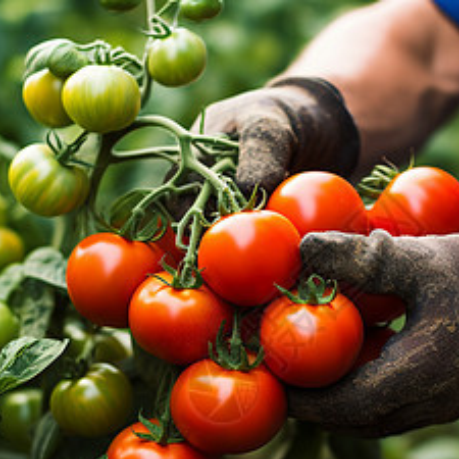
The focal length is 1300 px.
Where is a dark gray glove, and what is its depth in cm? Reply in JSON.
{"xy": [443, 325], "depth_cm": 78.4}
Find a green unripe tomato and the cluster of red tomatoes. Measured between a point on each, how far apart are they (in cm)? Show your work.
Green unripe tomato: at (92, 400), depth ≈ 77.0 cm
Cluster of red tomatoes: at (256, 315), depth ≈ 78.9 cm
Gap across the image ≈ 10.9 cm
Depth gap = 78.9 − 77.0 = 1.9 cm
Total distance = √(gap across the image² + depth gap²) = √(10.9² + 1.9²) = 11.1 cm
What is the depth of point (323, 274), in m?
0.763
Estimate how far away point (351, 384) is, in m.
0.773
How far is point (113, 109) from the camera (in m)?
0.751
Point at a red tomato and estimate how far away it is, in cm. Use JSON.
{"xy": [227, 406], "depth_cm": 73.0}
